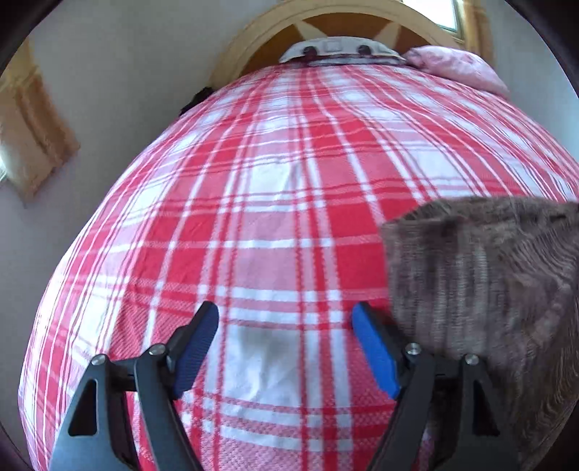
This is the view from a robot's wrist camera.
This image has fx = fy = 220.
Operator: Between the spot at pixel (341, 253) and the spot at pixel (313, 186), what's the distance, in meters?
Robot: ~0.071 meters
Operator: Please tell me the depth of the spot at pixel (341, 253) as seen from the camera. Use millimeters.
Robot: ~138 millimeters
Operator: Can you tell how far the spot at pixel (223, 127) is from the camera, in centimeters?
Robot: ~34.4 centimeters
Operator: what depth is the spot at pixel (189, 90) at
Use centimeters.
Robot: ~117.6 centimeters
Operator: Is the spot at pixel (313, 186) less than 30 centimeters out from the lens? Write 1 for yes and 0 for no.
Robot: 1
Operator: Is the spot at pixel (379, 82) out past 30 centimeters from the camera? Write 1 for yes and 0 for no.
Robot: 1
